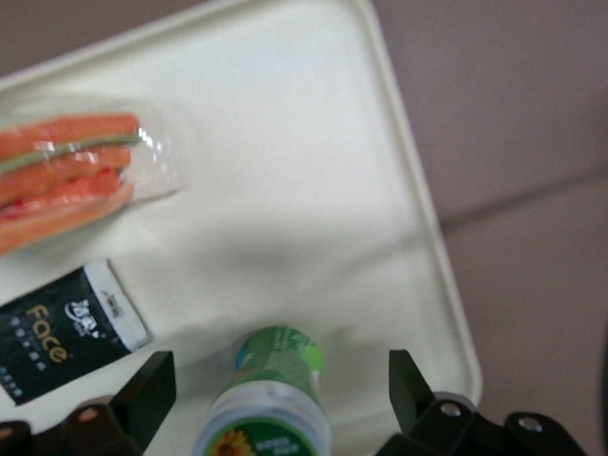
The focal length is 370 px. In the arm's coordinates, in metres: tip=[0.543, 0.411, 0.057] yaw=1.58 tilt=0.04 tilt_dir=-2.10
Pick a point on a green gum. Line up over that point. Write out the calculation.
Green gum: pixel (272, 405)
Spot straight below the gripper: (285, 354)
Gap right in the picture ≈ -0.002 m
Gap up in the picture ≈ -0.004 m
Picture right, in the arm's axes = (cos(yaw), sin(yaw)) = (cos(1.58), sin(1.58)) = (-0.009, 1.000)
Picture up, in the arm's axes = (-sin(yaw), cos(yaw)) = (-1.000, -0.009)
Move = gap right × picture right + gap up × picture up = -0.002 × (-0.009, 1.000) + (-0.004) × (-1.000, -0.009) = (0.004, -0.002) m
Target = tip + move = (0.543, 0.411) + (0.004, -0.002) = (0.547, 0.409) m
Distance to move = √(0.004² + (-0.002)²) = 0.004 m
Lined up before the move (within 0.02 m)? 0.004 < 0.02, so yes
